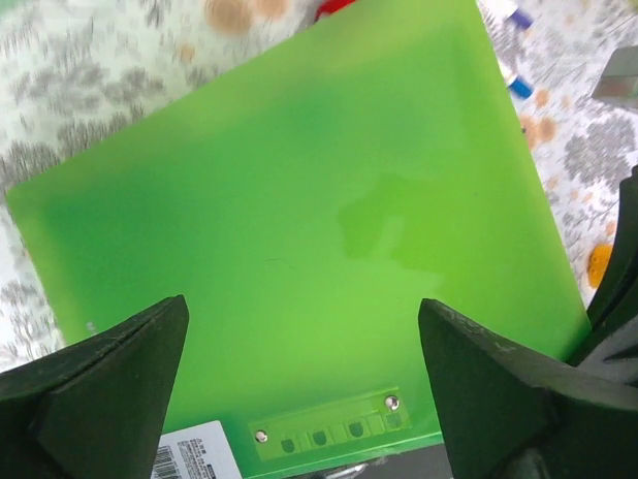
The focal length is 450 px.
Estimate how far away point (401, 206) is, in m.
0.226
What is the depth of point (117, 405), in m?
0.097
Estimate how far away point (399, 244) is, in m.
0.229
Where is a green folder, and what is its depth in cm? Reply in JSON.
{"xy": [322, 195], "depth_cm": 23.1}
